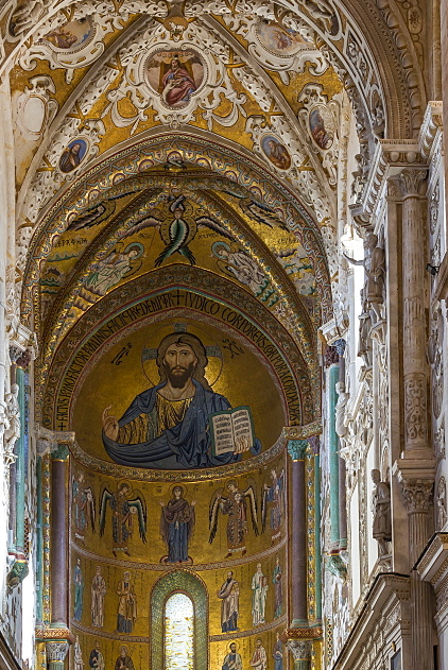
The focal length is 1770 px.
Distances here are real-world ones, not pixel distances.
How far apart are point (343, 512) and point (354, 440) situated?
7.70 feet

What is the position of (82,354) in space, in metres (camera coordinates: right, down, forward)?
(-2.74, 0.37, 34.15)

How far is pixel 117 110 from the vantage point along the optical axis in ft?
91.2

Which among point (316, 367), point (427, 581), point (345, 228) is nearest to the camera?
point (427, 581)

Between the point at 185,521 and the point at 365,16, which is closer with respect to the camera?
the point at 365,16

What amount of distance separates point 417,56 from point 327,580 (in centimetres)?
1230

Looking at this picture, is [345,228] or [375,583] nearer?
[375,583]

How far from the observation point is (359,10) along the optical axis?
21229mm

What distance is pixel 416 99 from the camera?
69.0ft

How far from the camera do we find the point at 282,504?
33816 mm

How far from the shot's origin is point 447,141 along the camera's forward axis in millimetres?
11860

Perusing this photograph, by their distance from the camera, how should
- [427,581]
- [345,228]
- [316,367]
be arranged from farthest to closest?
[316,367], [345,228], [427,581]

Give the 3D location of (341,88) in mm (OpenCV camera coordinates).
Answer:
(1740, -3652, 26148)

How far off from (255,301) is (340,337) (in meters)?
5.18

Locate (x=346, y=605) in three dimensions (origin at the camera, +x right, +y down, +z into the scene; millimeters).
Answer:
(1907, 4213, 27652)

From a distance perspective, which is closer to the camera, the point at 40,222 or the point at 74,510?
the point at 40,222

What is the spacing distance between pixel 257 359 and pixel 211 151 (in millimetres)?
6780

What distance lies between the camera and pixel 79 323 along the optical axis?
3341 centimetres

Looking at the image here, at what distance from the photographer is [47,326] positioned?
3240 centimetres

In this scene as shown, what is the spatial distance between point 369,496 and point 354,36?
256 inches

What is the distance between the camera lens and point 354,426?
26883mm

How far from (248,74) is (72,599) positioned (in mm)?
11531

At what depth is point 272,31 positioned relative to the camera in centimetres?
2566
